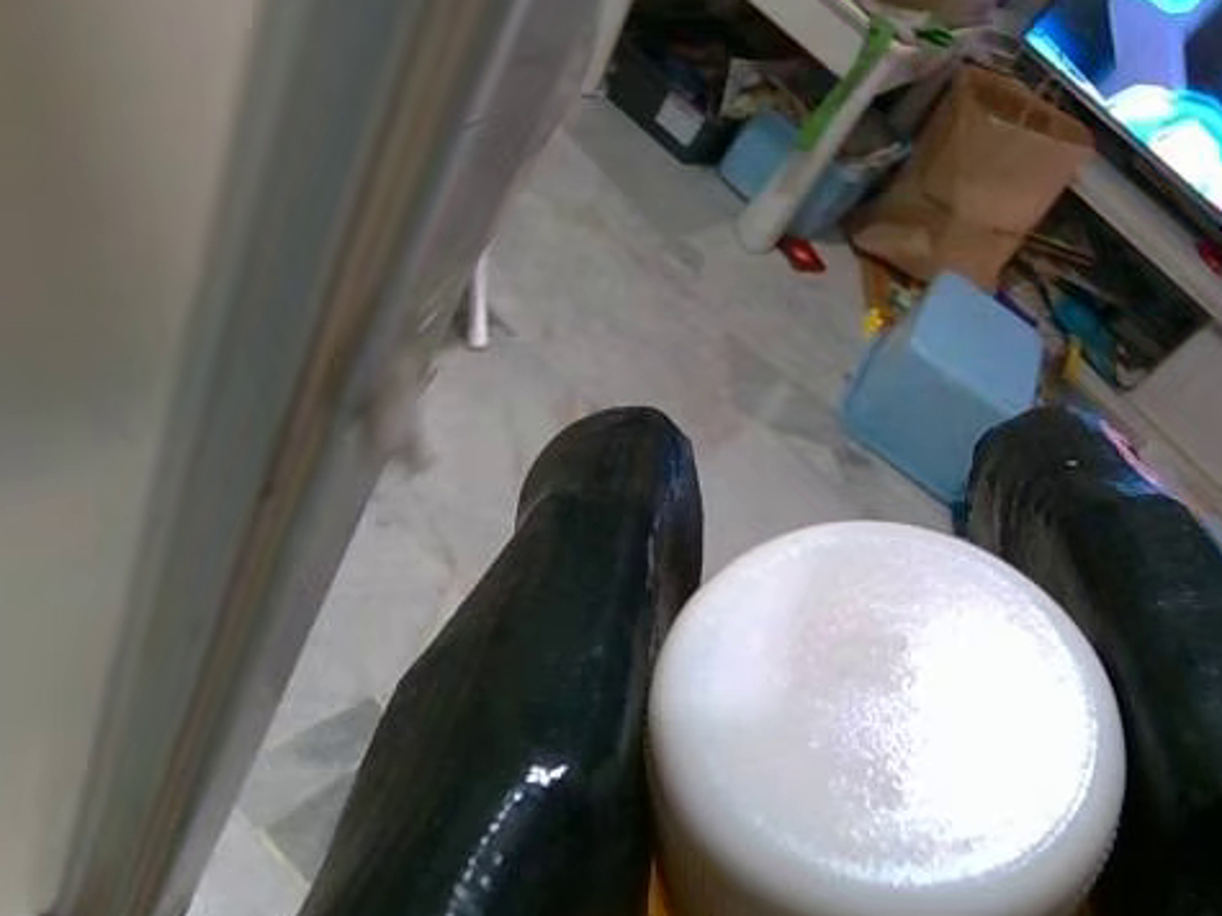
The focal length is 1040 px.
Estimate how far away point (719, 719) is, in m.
0.062
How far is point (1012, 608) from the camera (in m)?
0.067
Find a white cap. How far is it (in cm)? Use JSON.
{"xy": [886, 739], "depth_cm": 6.1}
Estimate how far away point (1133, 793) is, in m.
0.061
